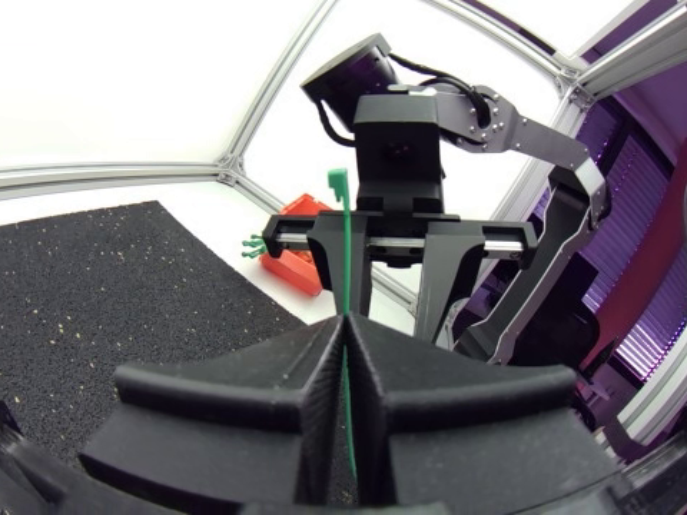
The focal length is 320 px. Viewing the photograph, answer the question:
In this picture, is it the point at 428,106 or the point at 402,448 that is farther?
the point at 428,106

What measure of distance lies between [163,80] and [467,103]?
1.900ft

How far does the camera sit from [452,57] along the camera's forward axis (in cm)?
69.6

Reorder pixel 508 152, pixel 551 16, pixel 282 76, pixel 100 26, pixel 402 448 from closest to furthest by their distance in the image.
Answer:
pixel 402 448, pixel 100 26, pixel 551 16, pixel 508 152, pixel 282 76

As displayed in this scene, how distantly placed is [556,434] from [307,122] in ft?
2.95

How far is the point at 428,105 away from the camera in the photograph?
147 millimetres

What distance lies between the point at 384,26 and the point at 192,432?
37.27 inches

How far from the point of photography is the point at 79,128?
1.281 feet

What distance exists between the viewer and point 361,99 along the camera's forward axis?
0.16m

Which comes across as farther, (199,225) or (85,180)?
(199,225)

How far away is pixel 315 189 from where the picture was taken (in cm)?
87.3

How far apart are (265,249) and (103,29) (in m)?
0.47

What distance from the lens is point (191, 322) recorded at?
370 mm

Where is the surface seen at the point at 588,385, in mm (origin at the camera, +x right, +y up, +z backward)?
(1276, -702, -1247)

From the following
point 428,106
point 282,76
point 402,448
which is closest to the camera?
point 402,448

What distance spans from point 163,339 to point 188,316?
5.8 cm

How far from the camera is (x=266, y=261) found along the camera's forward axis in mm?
597

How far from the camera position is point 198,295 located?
0.42 metres

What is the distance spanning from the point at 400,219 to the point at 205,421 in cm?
14.9

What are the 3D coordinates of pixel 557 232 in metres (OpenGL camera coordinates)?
(0.308, 0.031, -0.394)

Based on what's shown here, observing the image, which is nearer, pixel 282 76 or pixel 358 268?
pixel 358 268

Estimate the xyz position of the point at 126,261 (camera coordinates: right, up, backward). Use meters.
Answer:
(-0.297, -0.010, -0.375)

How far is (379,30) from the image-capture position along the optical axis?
28.35 inches
